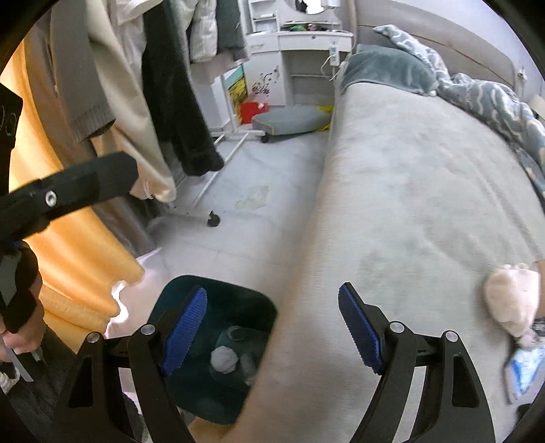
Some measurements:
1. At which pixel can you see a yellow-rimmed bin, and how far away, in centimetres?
not found
2. Figure out the depth difference between point (264, 183) and the closer point (284, 397)
In centimetres, please.
81.0 centimetres
3. Give the pixel coordinates of the dark bin.
(217, 307)
